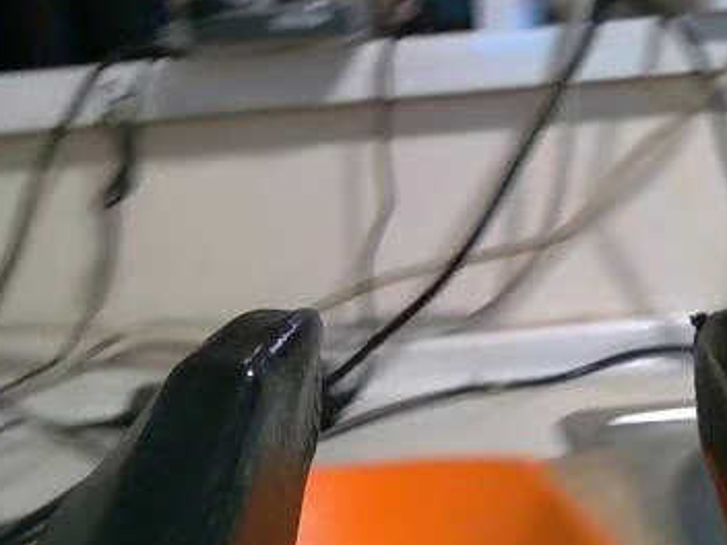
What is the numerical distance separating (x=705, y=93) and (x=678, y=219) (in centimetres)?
8.5

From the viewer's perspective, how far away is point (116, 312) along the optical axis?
0.586m

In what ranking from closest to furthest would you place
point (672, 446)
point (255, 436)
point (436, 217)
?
point (255, 436), point (672, 446), point (436, 217)

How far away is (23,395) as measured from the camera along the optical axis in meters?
0.590

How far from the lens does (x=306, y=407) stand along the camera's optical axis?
9.7 cm

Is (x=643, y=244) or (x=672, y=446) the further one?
(x=643, y=244)

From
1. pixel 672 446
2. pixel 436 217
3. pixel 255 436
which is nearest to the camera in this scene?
pixel 255 436

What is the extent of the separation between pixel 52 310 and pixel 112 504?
556mm

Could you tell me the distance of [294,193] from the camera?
558 millimetres

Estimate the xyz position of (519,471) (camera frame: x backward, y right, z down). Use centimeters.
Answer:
(-31.3, 5.9, 7.5)

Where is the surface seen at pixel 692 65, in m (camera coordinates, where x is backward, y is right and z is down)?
(-0.499, 0.202, -0.127)

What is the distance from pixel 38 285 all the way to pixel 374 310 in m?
0.227

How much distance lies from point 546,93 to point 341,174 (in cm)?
14.2

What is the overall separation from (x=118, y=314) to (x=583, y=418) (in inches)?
12.42

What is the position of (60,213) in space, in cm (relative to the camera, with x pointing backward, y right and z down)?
(-57.2, -19.8, -3.9)

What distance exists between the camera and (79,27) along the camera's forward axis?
586mm

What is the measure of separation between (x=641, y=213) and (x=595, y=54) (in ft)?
0.376

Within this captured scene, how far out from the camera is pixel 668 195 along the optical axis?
54.6 centimetres

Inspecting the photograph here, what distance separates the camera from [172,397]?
77 mm

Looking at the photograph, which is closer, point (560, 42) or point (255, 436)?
point (255, 436)

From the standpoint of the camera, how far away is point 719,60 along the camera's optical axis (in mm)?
499

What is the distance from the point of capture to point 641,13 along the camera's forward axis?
19.75 inches

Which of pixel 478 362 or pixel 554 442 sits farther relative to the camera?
pixel 478 362
